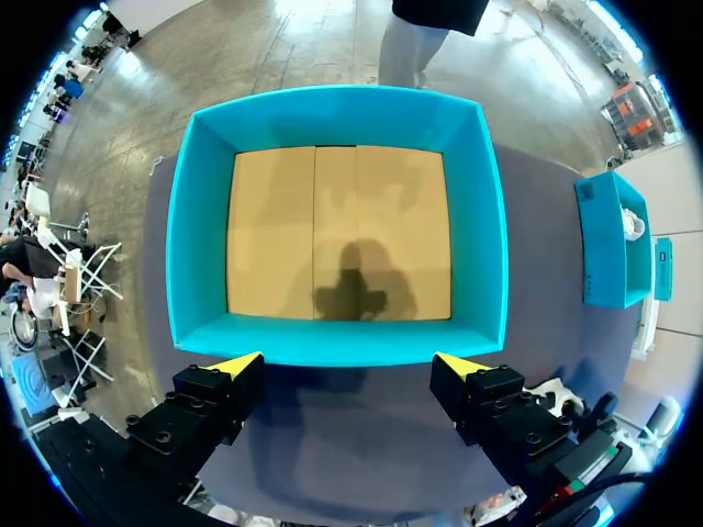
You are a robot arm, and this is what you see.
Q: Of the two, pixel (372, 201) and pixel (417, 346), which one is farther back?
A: Pixel (372, 201)
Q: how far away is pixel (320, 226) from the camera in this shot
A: Approx. 0.338 meters
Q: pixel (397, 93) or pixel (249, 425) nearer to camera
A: Pixel (397, 93)
